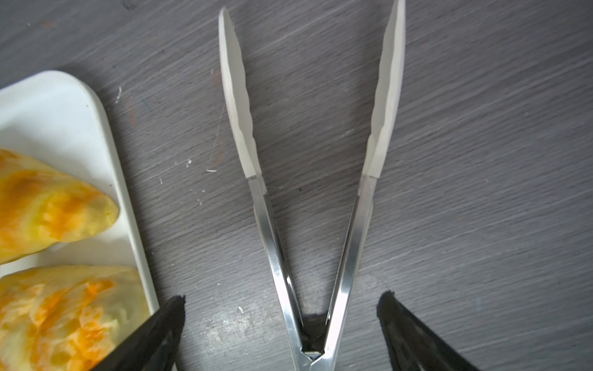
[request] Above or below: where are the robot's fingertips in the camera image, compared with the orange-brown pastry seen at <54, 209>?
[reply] below
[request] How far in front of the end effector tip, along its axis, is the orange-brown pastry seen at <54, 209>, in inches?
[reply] 2.1
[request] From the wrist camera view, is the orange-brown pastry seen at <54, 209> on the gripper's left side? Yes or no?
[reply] yes
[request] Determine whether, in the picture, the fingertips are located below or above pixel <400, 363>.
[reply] above
